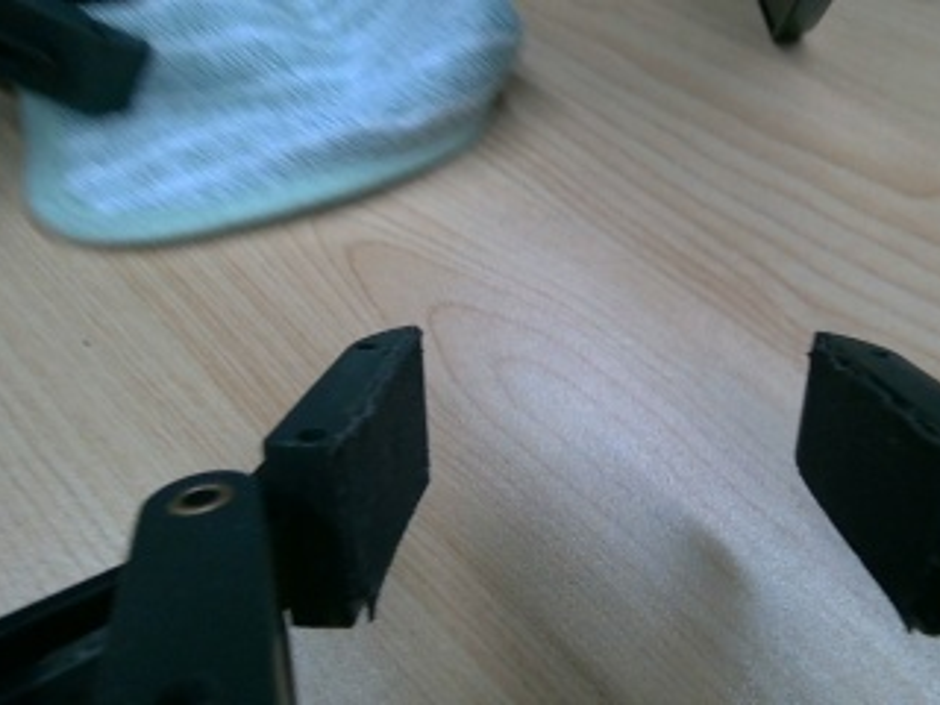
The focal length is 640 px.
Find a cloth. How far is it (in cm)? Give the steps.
Location: (262, 101)
Endpoints: (24, 121), (480, 121)
Apparent span = 480 - 24 = 456 px
Real span ≈ 11.7 cm
Distance = focal length × real span / apparent span = 640 × 11.7 / 456 = 16.4 cm
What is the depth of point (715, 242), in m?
0.17
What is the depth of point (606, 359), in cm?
14.4
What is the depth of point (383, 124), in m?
0.17
